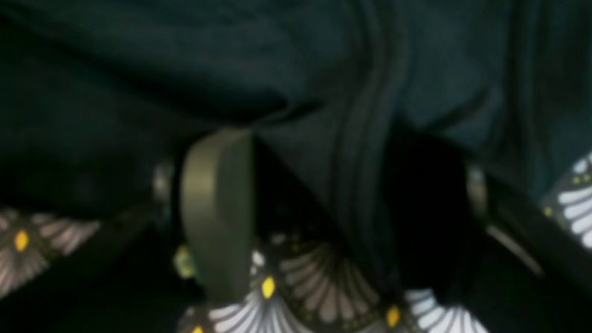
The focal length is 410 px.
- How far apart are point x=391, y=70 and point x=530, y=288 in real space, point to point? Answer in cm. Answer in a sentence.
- The direct distance between point x=391, y=70 and point x=530, y=288 works out to 6.2 cm.
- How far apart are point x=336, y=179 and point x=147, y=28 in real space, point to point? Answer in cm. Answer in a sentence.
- The direct distance between point x=336, y=179 and point x=147, y=28 works out to 6.5 cm.
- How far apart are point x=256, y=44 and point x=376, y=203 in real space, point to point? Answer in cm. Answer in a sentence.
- The direct distance between point x=256, y=44 and point x=376, y=203 works out to 5.3 cm.
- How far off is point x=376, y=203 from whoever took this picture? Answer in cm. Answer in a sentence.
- From where the picture was taken, point x=376, y=203 is about 10.3 cm away.
